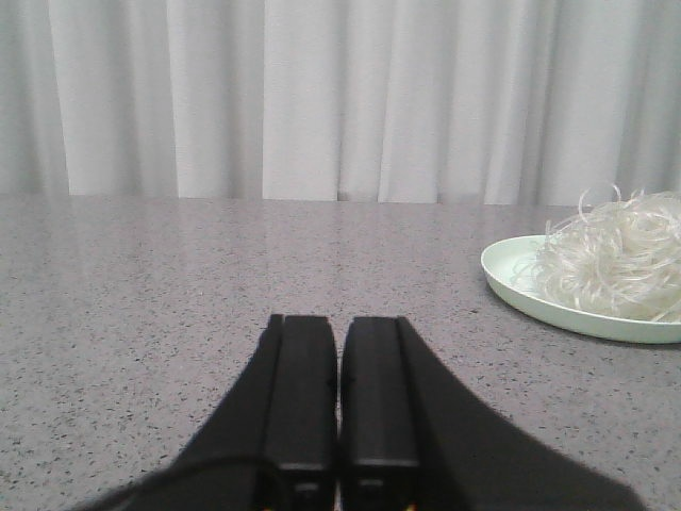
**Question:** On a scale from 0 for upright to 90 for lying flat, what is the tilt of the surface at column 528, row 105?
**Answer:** roughly 0 degrees

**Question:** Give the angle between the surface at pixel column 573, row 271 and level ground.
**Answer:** roughly 60 degrees

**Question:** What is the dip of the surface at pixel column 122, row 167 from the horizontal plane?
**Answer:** roughly 90 degrees

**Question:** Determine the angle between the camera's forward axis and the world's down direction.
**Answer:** roughly 71 degrees

